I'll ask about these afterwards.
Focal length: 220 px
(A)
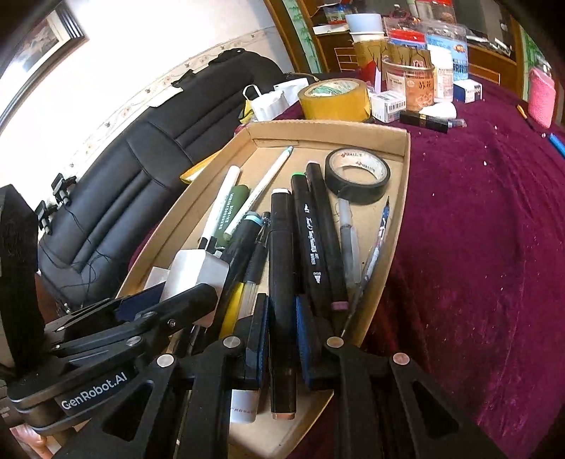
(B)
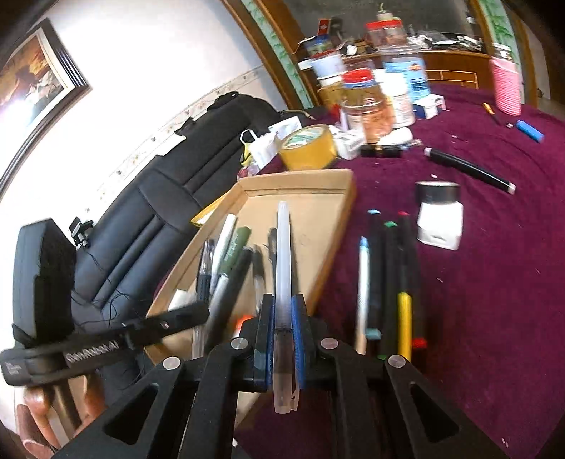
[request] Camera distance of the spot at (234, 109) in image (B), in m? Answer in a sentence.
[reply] The spot at (234, 109) in image (B) lies at roughly 1.238 meters from the camera.
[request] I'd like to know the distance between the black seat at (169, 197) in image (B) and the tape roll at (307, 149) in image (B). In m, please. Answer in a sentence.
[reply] The black seat at (169, 197) in image (B) and the tape roll at (307, 149) in image (B) sit about 0.916 meters from each other.
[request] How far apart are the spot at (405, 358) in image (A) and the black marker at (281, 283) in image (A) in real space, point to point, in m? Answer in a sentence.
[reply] The distance from the spot at (405, 358) in image (A) to the black marker at (281, 283) in image (A) is 0.078 meters.
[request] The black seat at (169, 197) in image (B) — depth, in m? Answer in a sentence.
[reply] From the lens, the black seat at (169, 197) in image (B) is about 1.023 meters away.
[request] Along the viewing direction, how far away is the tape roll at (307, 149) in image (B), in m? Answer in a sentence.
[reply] In camera coordinates, the tape roll at (307, 149) in image (B) has a depth of 0.354 meters.
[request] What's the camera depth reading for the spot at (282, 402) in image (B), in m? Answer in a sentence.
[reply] Looking through the camera, the spot at (282, 402) in image (B) is about 0.084 meters away.
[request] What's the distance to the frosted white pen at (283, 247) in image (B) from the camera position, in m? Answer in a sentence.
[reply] The frosted white pen at (283, 247) in image (B) appears at a camera distance of 0.158 meters.
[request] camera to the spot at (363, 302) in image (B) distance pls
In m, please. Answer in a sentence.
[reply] The distance from the camera to the spot at (363, 302) in image (B) is 0.180 meters.
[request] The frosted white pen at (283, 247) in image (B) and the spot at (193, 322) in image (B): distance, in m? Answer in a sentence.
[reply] From the frosted white pen at (283, 247) in image (B) to the spot at (193, 322) in image (B) it is 0.090 meters.
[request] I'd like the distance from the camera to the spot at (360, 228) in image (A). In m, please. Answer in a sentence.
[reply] From where the picture was taken, the spot at (360, 228) in image (A) is about 0.163 meters away.
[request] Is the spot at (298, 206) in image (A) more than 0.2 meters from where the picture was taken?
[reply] No
